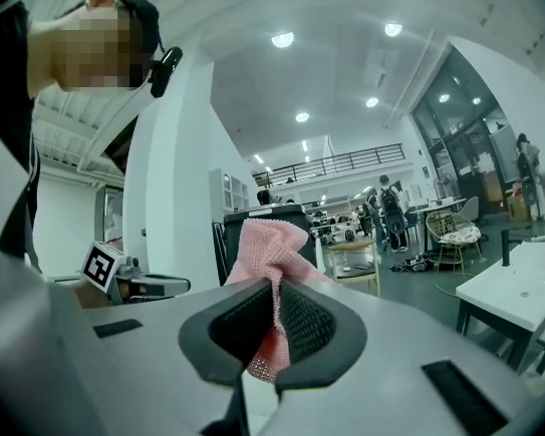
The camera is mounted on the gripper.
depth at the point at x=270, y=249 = 11.0 centimetres
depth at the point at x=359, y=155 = 617.2 centimetres
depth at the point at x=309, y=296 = 7.8 centimetres
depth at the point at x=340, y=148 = 625.5 centimetres
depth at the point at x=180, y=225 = 56.3 centimetres
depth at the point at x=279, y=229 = 11.6 centimetres
